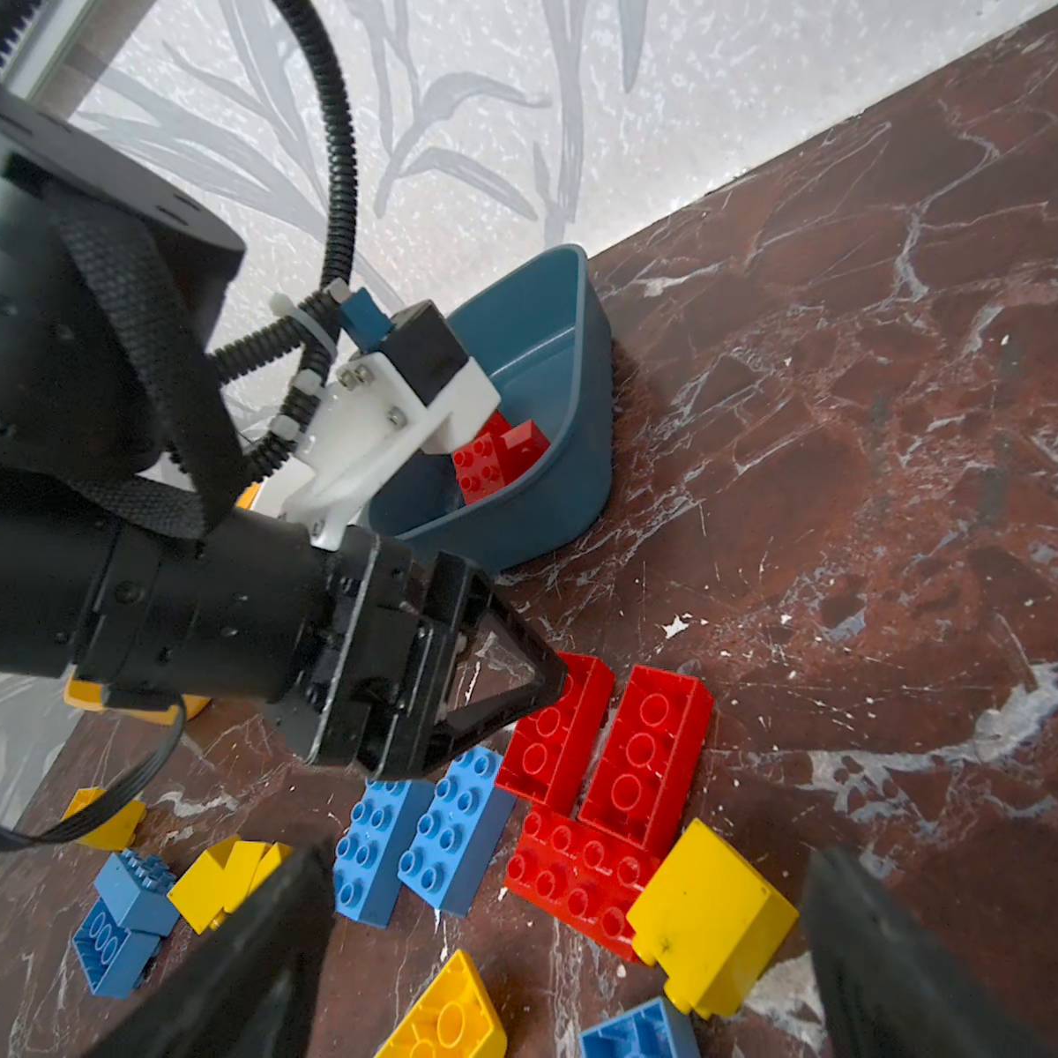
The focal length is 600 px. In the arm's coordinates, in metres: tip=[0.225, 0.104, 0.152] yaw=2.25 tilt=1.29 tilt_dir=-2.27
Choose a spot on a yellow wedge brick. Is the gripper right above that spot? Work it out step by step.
Yellow wedge brick: pixel (711, 914)
Where the gripper would land: (813, 1001)
Gap right in the image ≈ -0.017 m
Gap up in the image ≈ 0.017 m
Image right, in the arm's axes = (cos(yaw), sin(yaw)) = (cos(2.25), sin(2.25)) = (-0.628, 0.778)
Image up, in the arm's axes = (-sin(yaw), cos(yaw)) = (-0.778, -0.628)
Move = gap right * image right + gap up * image up = -0.017 * (-0.628, 0.778) + 0.017 * (-0.778, -0.628) = (-0.003, -0.024) m
Goal = tip + move = (0.225, 0.104) + (-0.003, -0.024) = (0.222, 0.080) m
Distance to move = sqrt((-0.003)^2 + (-0.024)^2) = 0.024 m
Lined up (within 0.02 m)? 0.024 >= 0.02, so no
